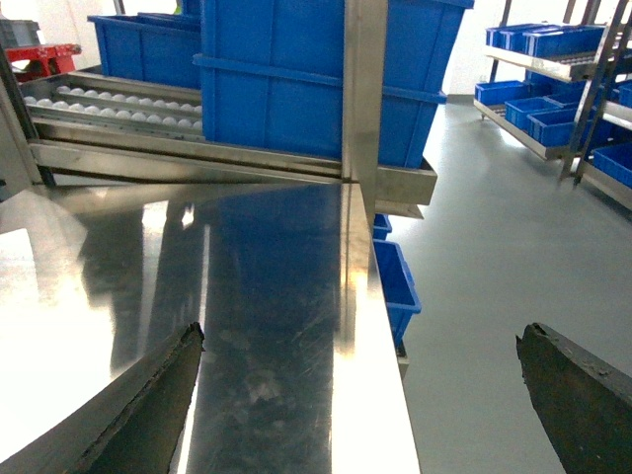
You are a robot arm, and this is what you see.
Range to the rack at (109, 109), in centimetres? around 95.0 centimetres
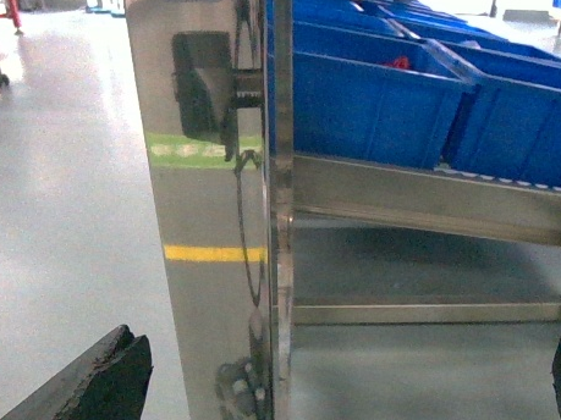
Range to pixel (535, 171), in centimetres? around 87.4 centimetres
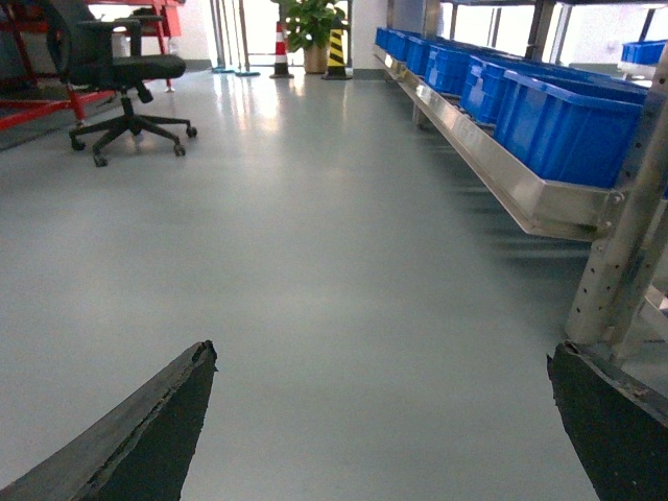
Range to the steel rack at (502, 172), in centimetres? around 94.0 centimetres
